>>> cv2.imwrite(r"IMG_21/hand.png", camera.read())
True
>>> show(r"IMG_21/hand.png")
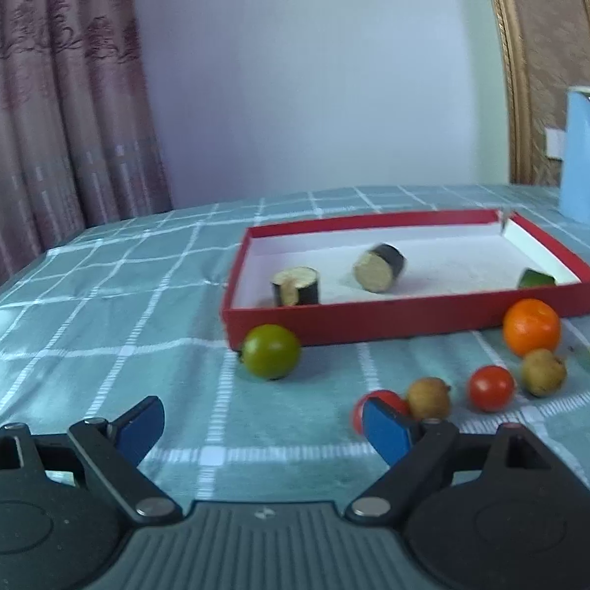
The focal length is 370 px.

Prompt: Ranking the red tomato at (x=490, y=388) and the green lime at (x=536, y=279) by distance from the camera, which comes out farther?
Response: The green lime

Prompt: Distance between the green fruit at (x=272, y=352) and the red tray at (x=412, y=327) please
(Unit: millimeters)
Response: 100 mm

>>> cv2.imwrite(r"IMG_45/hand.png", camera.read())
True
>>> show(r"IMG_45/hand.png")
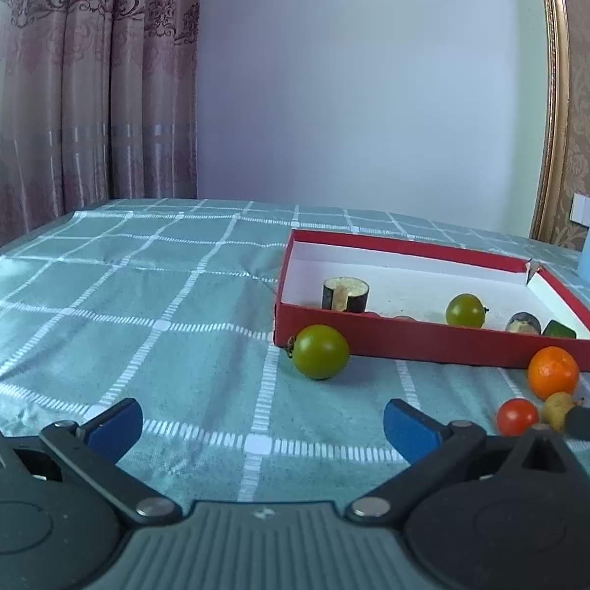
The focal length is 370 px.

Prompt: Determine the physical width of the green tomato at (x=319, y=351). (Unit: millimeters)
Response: 34 mm

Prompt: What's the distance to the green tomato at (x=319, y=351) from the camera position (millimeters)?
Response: 217 mm

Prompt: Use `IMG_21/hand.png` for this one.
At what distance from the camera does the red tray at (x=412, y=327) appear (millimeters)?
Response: 237 mm

